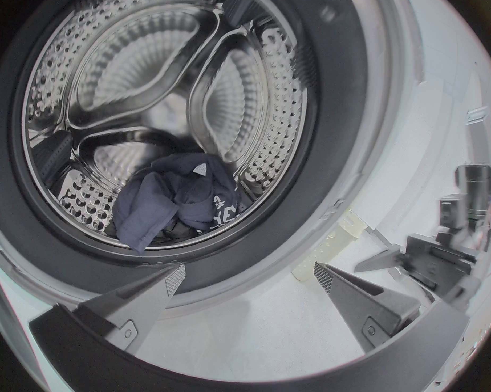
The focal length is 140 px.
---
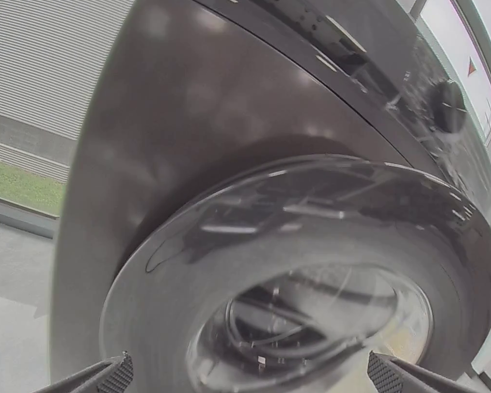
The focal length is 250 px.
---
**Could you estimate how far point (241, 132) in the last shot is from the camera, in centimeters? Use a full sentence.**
Relative to the camera, point (241, 132) in the last shot sits at a depth of 19.1 centimetres.

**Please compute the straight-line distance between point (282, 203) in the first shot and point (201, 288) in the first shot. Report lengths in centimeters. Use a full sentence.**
A straight line from point (282, 203) in the first shot to point (201, 288) in the first shot would be 15.1 centimetres long.

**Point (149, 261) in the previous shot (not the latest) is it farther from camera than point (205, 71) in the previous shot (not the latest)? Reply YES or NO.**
NO

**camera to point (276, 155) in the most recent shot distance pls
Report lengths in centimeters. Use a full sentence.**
In camera coordinates, point (276, 155) in the most recent shot has a depth of 20.7 centimetres.

